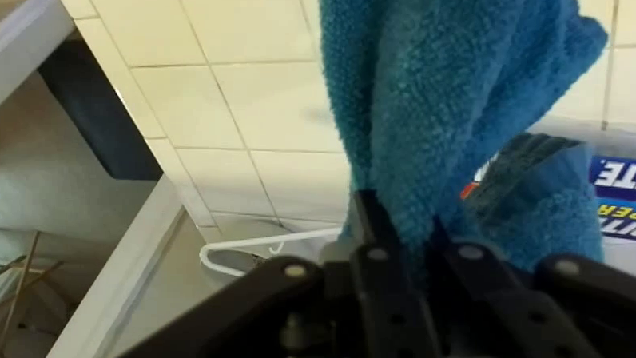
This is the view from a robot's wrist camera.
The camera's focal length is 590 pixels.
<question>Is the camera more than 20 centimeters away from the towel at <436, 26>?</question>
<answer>No.</answer>
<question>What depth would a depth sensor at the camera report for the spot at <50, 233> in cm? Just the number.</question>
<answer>301.6</answer>
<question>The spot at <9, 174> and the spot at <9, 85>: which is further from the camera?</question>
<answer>spot at <9, 174></answer>
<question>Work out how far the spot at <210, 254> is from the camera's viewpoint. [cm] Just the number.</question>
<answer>66.2</answer>
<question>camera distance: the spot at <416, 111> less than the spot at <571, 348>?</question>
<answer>No.</answer>
